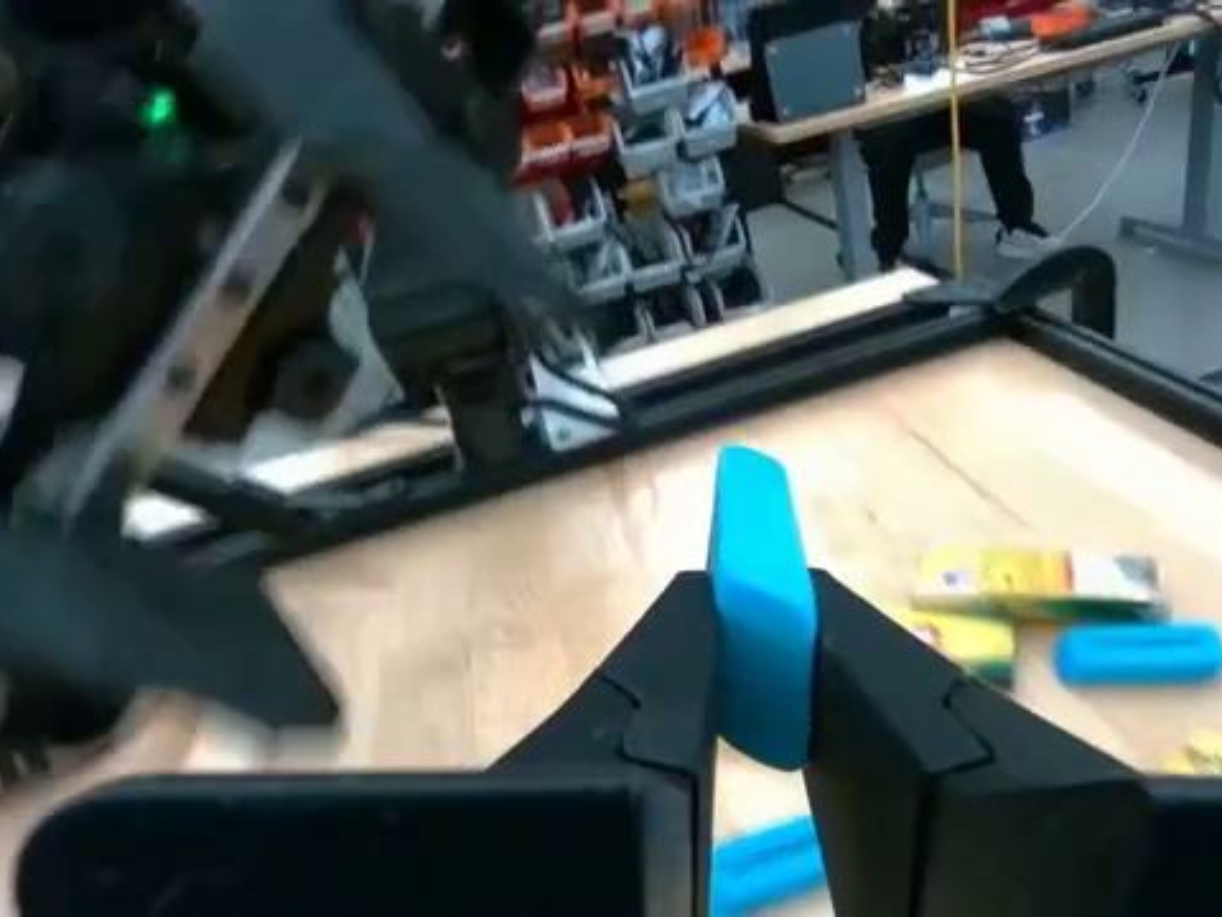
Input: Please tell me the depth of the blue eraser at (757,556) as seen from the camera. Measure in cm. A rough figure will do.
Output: 10
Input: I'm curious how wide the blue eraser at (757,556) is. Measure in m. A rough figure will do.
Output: 0.01
